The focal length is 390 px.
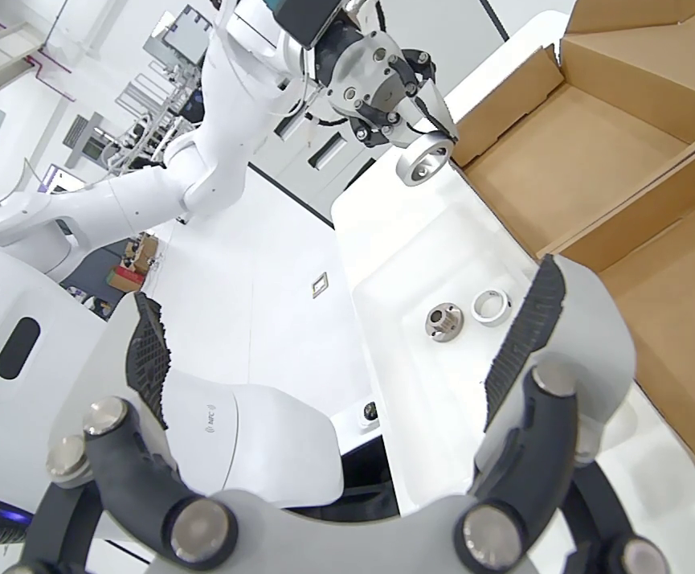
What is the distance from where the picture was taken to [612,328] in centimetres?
7.9

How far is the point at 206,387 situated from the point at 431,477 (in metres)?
0.32

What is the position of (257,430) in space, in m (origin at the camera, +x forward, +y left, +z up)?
(0.531, 0.130, -0.196)

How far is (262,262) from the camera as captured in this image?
313.5cm

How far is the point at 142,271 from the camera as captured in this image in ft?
16.04

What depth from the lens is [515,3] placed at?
2042mm

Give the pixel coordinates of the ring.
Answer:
(425, 157)

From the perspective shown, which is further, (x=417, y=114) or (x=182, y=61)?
(x=182, y=61)

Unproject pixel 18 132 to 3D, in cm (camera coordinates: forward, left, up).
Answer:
(504.7, 459.5, 213.3)

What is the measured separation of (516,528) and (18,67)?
23.416 ft

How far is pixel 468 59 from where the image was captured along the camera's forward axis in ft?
3.26

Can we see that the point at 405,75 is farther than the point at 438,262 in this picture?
No

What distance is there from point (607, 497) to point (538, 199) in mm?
511

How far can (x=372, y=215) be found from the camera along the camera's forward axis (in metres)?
0.82

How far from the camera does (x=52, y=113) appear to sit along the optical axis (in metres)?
5.10

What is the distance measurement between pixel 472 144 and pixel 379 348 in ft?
1.21

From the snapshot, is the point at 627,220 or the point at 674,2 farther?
the point at 674,2

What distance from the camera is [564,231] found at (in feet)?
1.53
